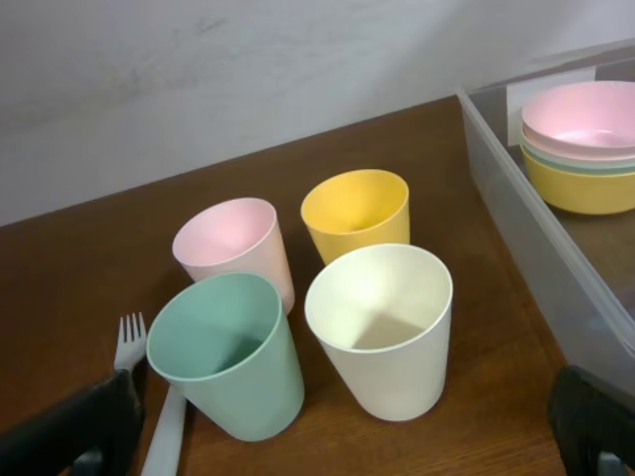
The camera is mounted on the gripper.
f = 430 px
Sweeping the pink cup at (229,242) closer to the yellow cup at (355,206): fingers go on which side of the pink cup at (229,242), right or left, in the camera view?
left
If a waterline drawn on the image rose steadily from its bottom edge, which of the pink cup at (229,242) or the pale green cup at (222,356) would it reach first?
the pale green cup
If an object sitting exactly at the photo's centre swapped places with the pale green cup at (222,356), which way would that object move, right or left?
left
